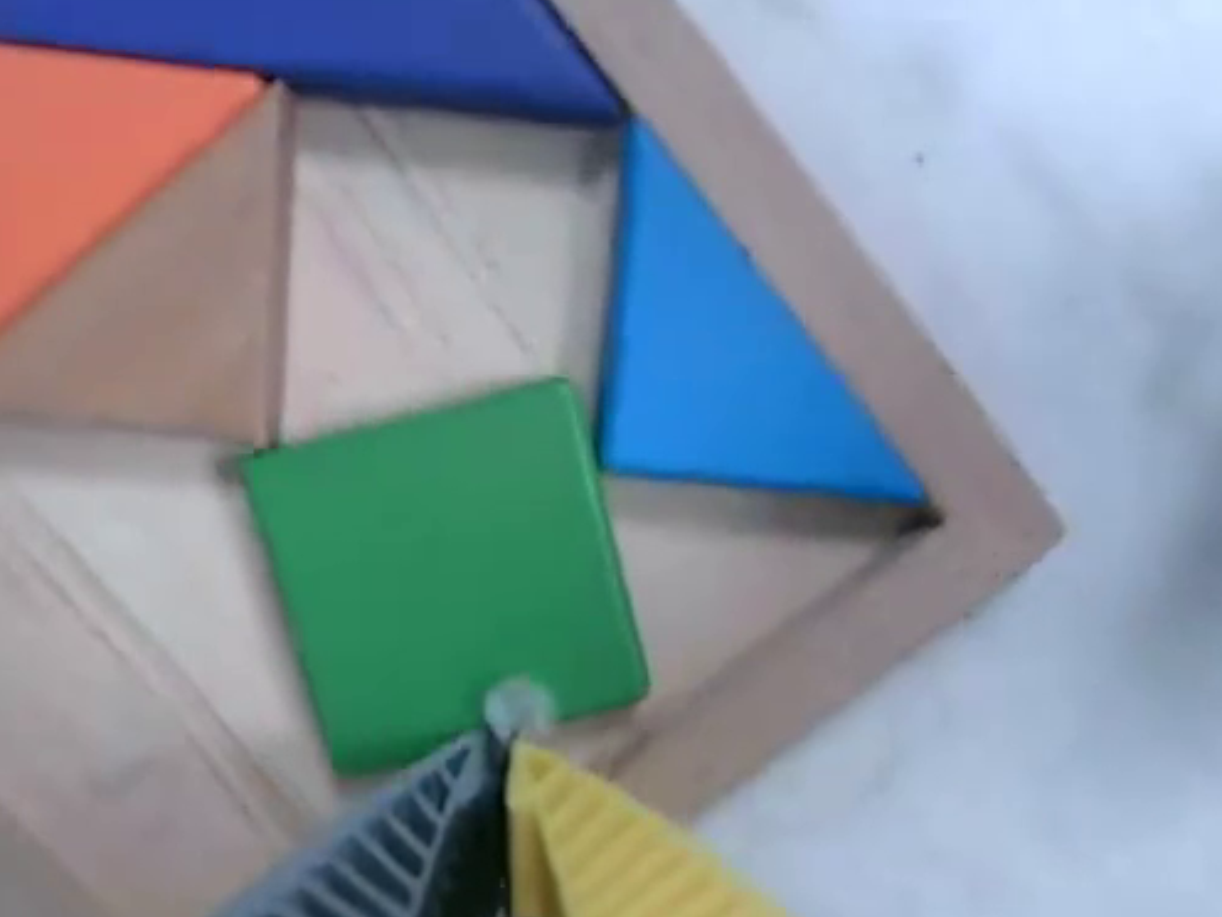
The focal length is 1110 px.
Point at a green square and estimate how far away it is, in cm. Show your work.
Location: (449, 575)
Edges: (285, 621), (612, 535)
Span in the image = √((612 - 285)² + (621 - 535)²) = 338 px
True span ≈ 3.7 cm
Distance = focal length × true span / span in the image = 1110 × 3.7 / 338 = 12.2 cm
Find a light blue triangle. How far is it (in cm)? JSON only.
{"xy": [730, 351], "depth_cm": 11.2}
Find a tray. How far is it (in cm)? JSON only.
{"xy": [878, 351], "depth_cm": 11.4}
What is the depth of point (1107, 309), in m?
0.126
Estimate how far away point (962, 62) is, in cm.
12.1
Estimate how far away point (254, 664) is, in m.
0.127
